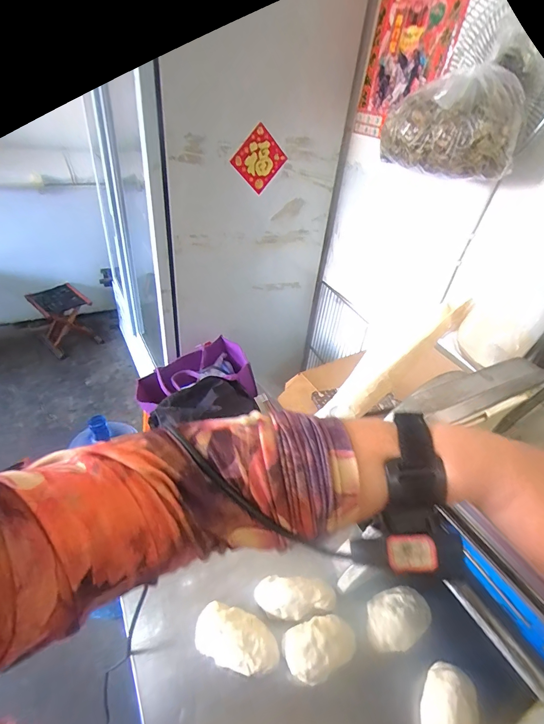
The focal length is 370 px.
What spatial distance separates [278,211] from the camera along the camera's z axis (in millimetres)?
1091

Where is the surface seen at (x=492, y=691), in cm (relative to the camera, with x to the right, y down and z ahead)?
(28.8, 43.0, 47.8)

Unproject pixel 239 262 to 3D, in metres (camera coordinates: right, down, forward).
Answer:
(-0.098, -0.304, 1.115)

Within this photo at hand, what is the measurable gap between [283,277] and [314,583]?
92.7 cm

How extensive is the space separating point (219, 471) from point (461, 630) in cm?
51.2

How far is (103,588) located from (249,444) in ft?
0.356

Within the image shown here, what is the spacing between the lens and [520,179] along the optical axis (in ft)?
2.229

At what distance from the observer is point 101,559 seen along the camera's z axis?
189 millimetres

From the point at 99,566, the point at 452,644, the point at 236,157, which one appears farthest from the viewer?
the point at 236,157

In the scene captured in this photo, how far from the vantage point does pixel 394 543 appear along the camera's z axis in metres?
0.238

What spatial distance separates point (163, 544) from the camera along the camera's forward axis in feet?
0.715

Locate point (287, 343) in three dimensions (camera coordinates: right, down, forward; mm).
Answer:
(62, -74, 1447)

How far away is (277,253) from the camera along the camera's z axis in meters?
1.151

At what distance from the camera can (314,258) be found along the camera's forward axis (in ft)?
4.039

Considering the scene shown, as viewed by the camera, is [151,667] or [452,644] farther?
[452,644]

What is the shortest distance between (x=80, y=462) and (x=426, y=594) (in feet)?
1.780

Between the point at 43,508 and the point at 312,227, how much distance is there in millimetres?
1124

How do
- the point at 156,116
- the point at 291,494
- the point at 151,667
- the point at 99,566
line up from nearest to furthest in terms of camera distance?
the point at 99,566 → the point at 291,494 → the point at 151,667 → the point at 156,116

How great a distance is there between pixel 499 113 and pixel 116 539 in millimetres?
756

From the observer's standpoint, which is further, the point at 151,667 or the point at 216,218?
the point at 216,218

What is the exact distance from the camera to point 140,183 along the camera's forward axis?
2.031 metres

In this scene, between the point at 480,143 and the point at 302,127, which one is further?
the point at 302,127

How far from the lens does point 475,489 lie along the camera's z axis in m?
0.226
